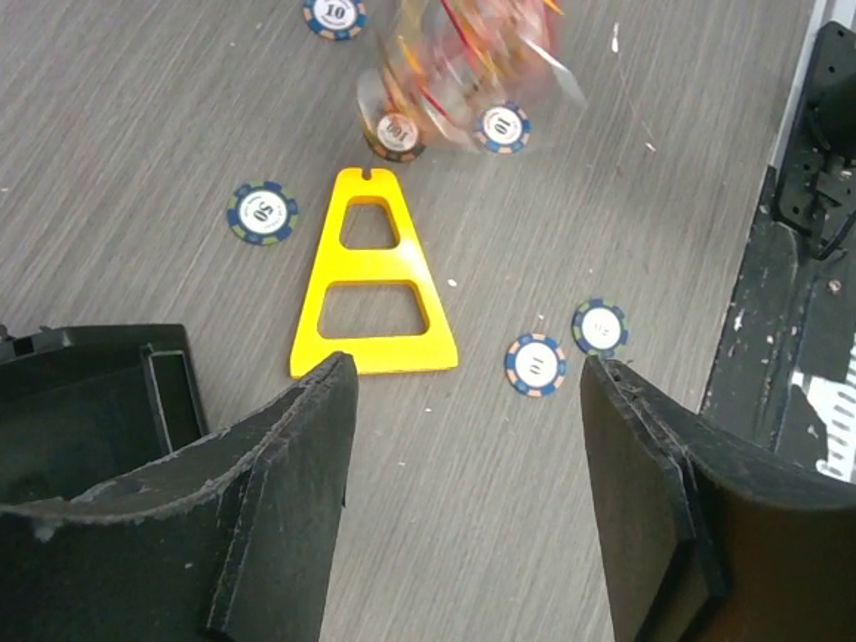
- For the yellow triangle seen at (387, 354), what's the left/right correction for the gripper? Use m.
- 0.056 m to the left
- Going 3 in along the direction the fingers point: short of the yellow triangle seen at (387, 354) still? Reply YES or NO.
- YES
